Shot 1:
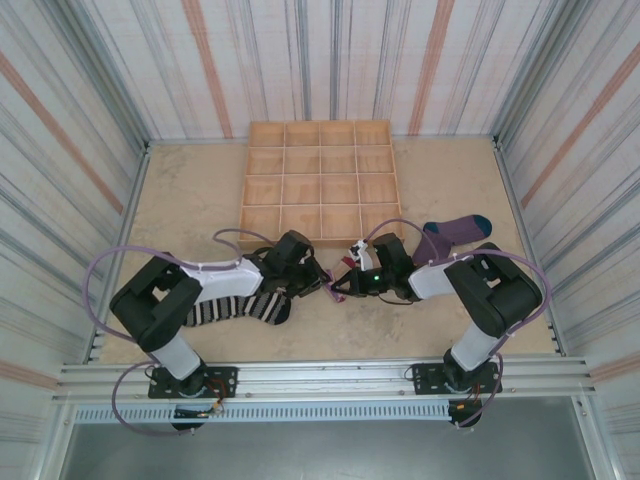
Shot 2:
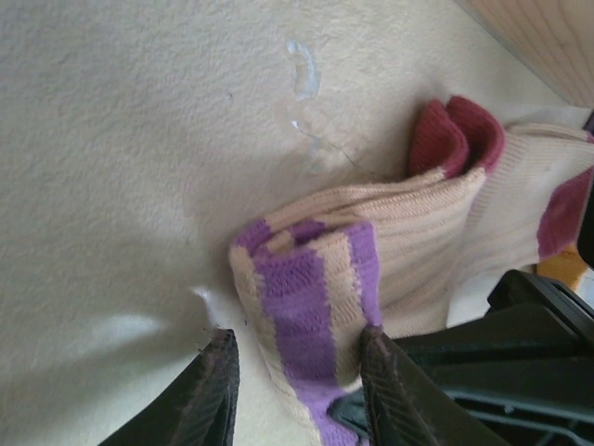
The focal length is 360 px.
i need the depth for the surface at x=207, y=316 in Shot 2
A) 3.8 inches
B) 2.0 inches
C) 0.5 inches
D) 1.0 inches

A

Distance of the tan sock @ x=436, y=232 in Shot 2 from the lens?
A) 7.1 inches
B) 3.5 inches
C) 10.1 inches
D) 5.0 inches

D

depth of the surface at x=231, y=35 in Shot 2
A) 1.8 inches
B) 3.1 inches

B

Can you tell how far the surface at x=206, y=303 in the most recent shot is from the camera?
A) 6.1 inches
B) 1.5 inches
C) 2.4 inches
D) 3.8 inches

D

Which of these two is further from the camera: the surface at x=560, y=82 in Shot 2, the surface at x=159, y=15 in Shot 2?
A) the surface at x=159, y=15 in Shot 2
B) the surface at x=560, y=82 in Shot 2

B

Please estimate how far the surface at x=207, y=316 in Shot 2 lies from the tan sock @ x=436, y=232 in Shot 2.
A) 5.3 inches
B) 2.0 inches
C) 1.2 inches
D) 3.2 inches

D

